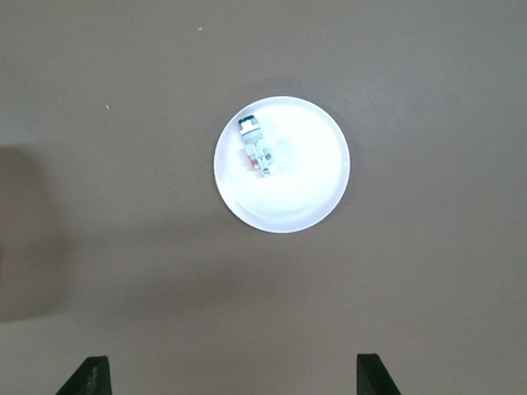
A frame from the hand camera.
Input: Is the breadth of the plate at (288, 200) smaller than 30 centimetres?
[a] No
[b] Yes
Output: b
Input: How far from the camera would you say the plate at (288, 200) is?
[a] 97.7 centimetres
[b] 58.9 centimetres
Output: b
